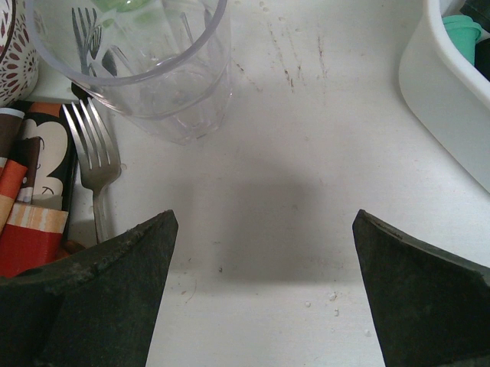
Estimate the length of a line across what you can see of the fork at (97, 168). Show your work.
Physical size ≈ 2.5 cm
Opposite edges: (80, 173), (119, 164)
Apparent size = √((119 − 80)² + (173 − 164)²) = 40 px
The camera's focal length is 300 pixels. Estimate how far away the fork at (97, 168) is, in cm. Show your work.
Depth = focal length × physical size ÷ apparent size = 300 × 2.5 ÷ 40 = 18.8 cm
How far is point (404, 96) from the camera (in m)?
0.184
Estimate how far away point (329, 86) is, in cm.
19.9
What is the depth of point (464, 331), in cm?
7.0
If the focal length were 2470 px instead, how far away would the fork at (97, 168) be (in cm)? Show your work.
Depth = focal length × physical size ÷ apparent size = 2470 × 2.5 ÷ 40 = 154.4 cm
